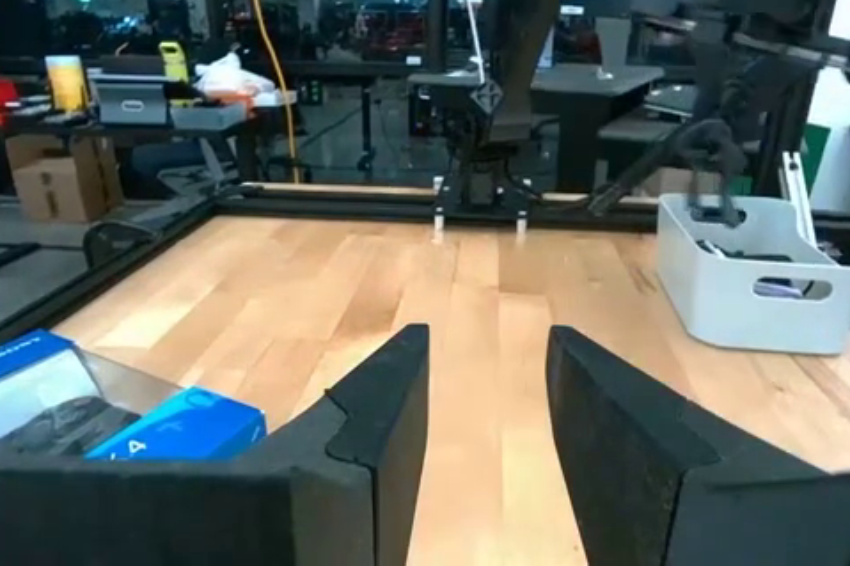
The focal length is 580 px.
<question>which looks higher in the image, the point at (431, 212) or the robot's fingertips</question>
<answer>the point at (431, 212)</answer>
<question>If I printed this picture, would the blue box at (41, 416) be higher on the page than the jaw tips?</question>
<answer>no</answer>
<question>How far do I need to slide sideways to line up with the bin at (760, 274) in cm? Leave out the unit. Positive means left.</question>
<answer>-24.2</answer>
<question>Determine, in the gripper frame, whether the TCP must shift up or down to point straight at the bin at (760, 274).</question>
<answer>down</answer>
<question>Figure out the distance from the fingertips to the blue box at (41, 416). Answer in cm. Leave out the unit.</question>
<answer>32.4</answer>
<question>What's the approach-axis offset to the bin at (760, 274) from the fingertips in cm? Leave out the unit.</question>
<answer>31.9</answer>
